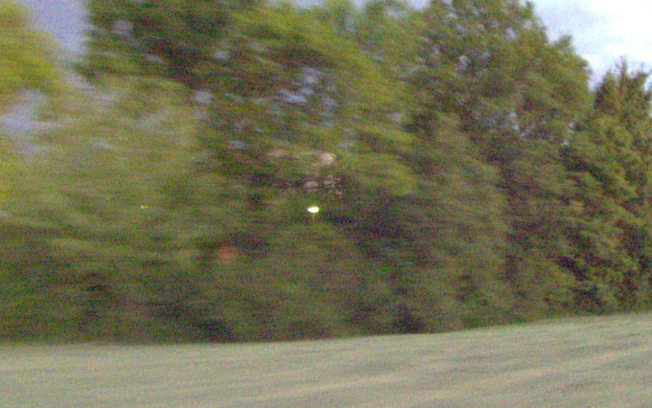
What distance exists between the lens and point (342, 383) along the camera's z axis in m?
9.15

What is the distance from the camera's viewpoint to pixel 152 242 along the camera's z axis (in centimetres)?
1872

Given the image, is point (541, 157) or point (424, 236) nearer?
point (424, 236)

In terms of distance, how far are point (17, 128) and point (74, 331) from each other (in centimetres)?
554

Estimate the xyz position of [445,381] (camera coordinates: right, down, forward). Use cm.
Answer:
(155, 219, 917)

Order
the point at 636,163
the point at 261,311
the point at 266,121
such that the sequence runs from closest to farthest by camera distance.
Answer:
the point at 261,311
the point at 266,121
the point at 636,163

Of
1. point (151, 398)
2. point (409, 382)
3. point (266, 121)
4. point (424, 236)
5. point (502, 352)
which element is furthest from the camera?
point (266, 121)

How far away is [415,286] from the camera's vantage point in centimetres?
2017

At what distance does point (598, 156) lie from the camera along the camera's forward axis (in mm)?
29807

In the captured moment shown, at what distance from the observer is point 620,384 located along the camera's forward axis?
8695mm

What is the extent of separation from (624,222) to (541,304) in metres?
10.6

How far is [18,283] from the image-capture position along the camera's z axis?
17332mm

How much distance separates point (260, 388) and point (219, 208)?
10.7 metres

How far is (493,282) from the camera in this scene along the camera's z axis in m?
23.9

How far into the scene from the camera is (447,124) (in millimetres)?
23950

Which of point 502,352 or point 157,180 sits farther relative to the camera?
point 157,180

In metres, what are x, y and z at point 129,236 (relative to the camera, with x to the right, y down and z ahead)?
(-4.67, 0.79, 18.09)

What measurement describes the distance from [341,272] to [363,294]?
87cm

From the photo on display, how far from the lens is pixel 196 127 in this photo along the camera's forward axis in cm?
2432

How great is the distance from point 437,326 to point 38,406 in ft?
44.4

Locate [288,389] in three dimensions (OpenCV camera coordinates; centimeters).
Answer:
(-44, 212, 862)

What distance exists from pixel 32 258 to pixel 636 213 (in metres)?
22.7
